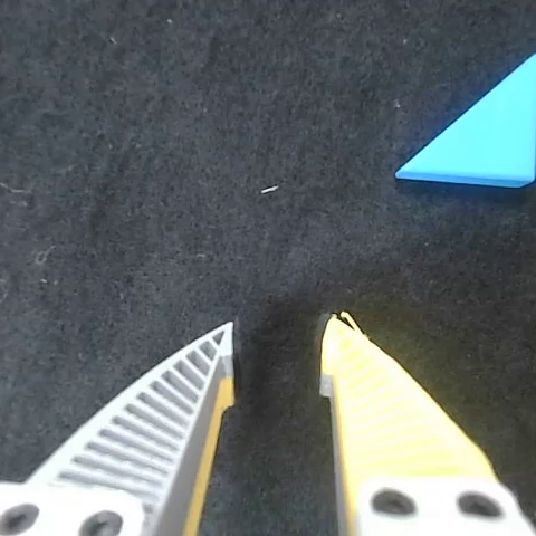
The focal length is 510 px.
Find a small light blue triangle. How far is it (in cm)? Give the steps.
Location: (486, 134)
Edge pixels: (465, 112), (528, 184)
Apparent size = sqrt((528 - 465)^2 + (184 - 112)^2) = 96 px
Actual size: about 2.4 cm
Depth = focal length * actual size / apparent size = 510 * 2.4 / 96 = 12.8 cm
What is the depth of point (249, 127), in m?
0.134
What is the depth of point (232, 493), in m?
0.135
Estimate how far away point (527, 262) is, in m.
0.137
